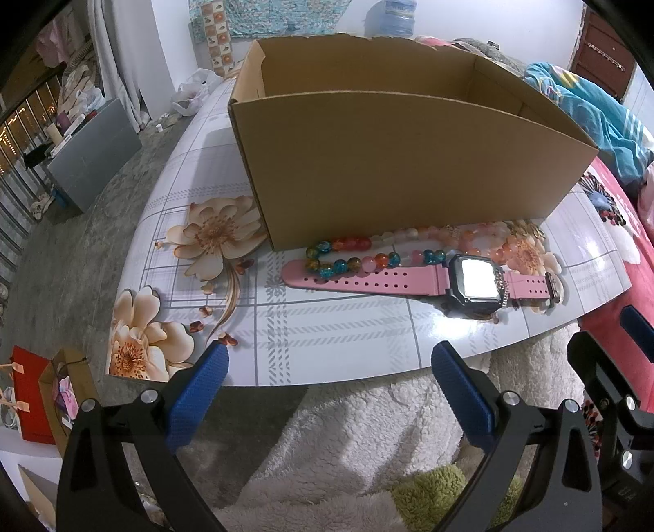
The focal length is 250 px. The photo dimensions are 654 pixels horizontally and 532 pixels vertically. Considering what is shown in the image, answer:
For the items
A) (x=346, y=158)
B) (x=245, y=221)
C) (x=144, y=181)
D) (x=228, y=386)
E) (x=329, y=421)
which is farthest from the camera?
(x=144, y=181)

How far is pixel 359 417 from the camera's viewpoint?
0.15m

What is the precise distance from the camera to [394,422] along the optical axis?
148 mm

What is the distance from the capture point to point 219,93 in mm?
339

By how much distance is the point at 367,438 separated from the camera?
14.8cm

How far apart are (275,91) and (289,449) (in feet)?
1.21

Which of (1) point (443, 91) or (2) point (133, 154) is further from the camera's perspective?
(2) point (133, 154)

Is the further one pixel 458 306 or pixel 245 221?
pixel 245 221

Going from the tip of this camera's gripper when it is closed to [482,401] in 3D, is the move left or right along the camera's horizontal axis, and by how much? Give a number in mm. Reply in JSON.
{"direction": "right", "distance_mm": 53}

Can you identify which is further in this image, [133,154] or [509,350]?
[133,154]

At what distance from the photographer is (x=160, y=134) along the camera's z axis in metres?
1.11

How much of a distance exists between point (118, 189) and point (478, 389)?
1.49 m

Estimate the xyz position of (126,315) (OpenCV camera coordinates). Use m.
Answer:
(-0.157, 0.031, 0.149)

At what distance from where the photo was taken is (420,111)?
90 millimetres

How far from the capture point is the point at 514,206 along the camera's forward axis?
172 millimetres

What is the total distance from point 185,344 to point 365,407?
12.9 cm

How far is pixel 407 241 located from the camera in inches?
7.01

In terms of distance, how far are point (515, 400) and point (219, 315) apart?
6.55 inches

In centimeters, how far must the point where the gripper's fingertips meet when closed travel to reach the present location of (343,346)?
2.3

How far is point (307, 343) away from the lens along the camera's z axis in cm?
15.0

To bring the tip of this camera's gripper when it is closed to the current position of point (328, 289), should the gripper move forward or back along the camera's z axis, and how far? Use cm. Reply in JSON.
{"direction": "forward", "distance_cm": 3.4}

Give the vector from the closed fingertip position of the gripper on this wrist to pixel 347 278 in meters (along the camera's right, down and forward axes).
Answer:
(0.014, -0.033, 0.036)

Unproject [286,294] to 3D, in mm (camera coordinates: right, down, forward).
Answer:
(-27, 12, 164)

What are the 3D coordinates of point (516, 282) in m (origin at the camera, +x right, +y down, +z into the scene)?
(0.145, 0.005, 0.154)

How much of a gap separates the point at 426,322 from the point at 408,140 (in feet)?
0.36

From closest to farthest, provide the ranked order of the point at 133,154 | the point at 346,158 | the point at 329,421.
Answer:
the point at 346,158, the point at 329,421, the point at 133,154

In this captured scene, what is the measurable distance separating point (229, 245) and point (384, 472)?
203 mm
